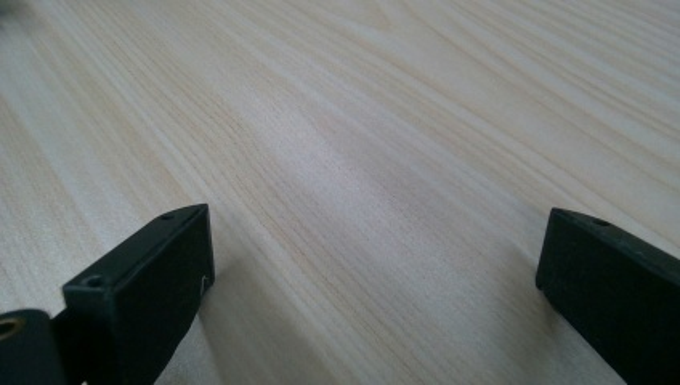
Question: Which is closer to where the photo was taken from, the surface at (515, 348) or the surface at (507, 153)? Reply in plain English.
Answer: The surface at (515, 348), by the look of it.

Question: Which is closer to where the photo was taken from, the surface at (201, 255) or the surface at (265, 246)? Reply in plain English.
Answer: The surface at (201, 255), by the look of it.

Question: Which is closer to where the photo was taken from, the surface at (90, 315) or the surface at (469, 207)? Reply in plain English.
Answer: The surface at (90, 315), by the look of it.

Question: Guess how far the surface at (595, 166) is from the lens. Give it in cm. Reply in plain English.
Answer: Around 11.5 cm.

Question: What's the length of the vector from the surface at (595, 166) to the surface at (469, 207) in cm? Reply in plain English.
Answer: I'd say 4.7 cm.

